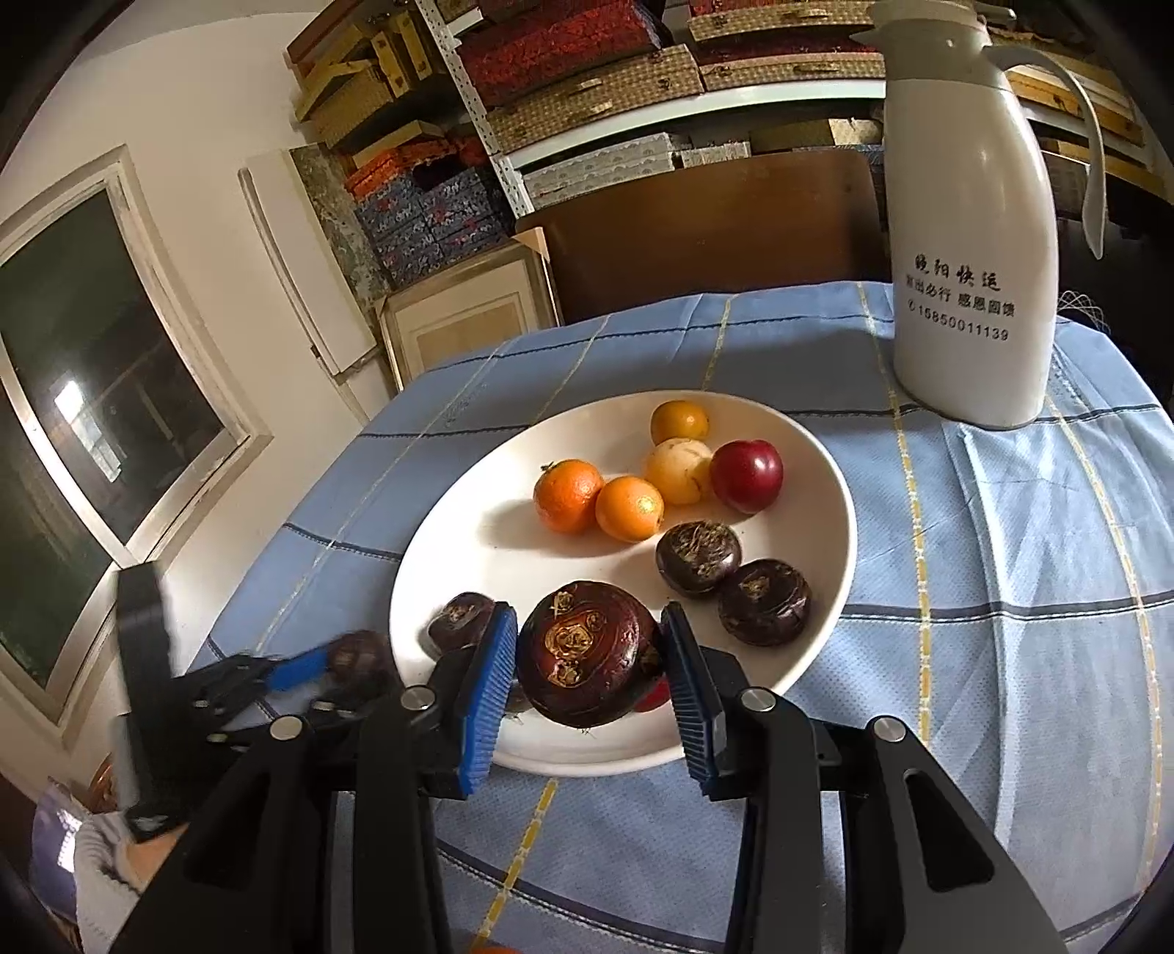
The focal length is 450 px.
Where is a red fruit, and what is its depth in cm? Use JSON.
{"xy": [748, 468], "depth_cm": 22.0}
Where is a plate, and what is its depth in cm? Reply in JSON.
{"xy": [483, 538], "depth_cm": 29.6}
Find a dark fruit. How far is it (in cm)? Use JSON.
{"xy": [588, 660], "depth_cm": 10.8}
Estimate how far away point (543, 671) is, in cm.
11.0
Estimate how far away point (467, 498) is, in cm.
30.7
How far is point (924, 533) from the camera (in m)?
0.19
